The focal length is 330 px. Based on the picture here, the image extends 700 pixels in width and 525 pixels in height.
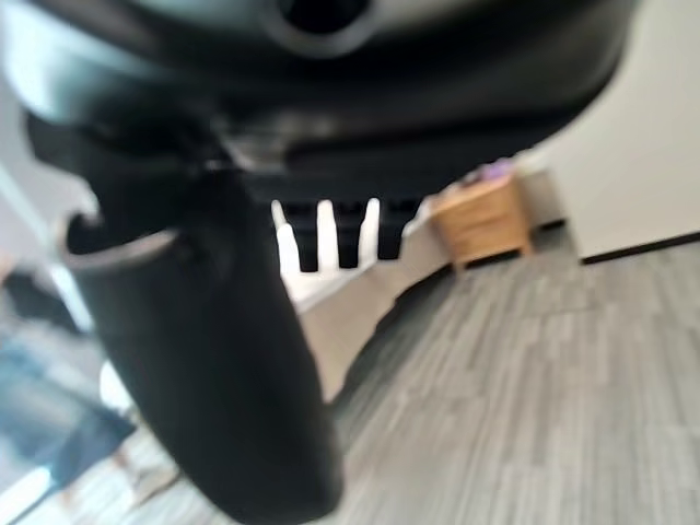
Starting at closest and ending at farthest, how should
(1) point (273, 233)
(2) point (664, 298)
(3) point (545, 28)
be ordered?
(3) point (545, 28)
(1) point (273, 233)
(2) point (664, 298)

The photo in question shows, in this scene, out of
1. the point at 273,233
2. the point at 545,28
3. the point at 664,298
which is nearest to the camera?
the point at 545,28

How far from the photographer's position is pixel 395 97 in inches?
2.19

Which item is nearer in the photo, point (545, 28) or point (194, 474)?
point (545, 28)

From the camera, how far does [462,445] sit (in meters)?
1.028

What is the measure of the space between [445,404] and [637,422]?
1.824 ft

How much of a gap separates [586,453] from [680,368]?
0.363 meters

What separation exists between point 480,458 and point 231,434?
1088 millimetres

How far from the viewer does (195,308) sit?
0.063 meters

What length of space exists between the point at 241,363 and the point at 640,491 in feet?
3.226

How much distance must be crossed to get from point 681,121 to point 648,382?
0.974m

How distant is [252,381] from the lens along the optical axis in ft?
0.234

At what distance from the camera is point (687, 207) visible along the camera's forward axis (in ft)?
4.157

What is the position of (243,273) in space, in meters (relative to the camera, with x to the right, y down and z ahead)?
(-0.021, 0.000, 0.067)

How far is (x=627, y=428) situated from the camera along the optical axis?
0.812 m

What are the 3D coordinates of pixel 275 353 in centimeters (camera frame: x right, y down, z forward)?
(-1.6, 1.8, 7.3)

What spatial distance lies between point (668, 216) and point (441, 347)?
105.8 cm

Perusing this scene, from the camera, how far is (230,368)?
0.068 m

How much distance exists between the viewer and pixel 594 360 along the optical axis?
1049 millimetres

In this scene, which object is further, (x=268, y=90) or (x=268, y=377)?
(x=268, y=377)

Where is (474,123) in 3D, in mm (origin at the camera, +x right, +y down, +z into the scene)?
(23, -28, 62)

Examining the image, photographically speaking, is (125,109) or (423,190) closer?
(125,109)

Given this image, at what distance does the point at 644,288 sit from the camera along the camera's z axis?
1214 millimetres
